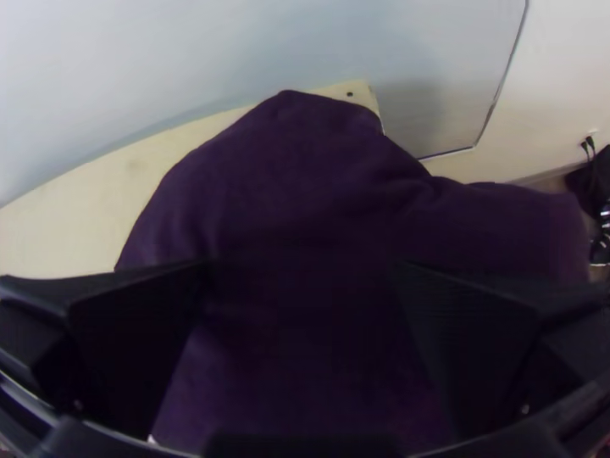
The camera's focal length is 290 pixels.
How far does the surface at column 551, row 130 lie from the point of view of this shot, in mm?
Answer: Approx. 555mm.
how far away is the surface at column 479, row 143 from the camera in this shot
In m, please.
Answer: Approx. 0.597m.
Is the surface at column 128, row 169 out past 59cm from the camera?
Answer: No.
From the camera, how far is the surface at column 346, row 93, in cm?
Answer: Approx. 28.5cm.
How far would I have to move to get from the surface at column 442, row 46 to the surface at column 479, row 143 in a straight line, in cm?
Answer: Approx. 36.2cm.
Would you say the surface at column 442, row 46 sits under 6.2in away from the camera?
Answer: No.
